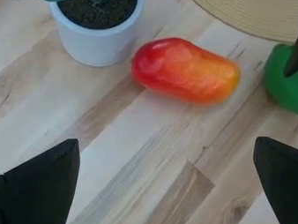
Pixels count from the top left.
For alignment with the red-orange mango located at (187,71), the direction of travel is right.
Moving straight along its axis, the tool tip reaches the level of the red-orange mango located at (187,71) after 0.189 meters.
